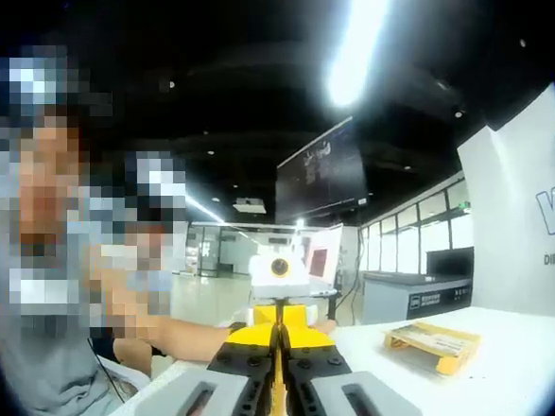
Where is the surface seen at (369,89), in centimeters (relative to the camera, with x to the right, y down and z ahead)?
(96.4, -131.3, 171.5)

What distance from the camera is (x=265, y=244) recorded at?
5227 millimetres

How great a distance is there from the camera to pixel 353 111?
209.1 centimetres

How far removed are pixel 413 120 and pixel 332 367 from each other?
280.7cm

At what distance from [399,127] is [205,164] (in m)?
3.197

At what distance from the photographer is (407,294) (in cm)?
163.9

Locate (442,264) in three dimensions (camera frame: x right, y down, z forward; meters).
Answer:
(2.940, 0.892, 2.537)

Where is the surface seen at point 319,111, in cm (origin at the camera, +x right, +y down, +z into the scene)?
(49.6, -119.8, 220.8)

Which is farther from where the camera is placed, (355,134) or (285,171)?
(285,171)

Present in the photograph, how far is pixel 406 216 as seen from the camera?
14.074 feet

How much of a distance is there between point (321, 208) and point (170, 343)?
672 millimetres

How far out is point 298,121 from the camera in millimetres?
2430

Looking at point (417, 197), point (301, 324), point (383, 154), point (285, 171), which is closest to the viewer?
point (301, 324)

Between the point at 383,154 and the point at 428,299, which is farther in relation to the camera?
the point at 383,154

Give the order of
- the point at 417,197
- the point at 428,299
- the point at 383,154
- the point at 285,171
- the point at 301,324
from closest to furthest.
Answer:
the point at 301,324 → the point at 285,171 → the point at 428,299 → the point at 383,154 → the point at 417,197

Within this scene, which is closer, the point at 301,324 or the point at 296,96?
the point at 301,324

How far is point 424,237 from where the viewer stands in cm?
342.7

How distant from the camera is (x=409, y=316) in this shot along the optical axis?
157.4 centimetres

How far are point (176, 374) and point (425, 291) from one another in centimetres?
236.3

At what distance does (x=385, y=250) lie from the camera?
4912 mm

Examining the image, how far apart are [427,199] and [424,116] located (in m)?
2.401

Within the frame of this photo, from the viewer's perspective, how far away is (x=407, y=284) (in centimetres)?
174.5

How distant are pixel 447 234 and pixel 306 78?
138.58 inches
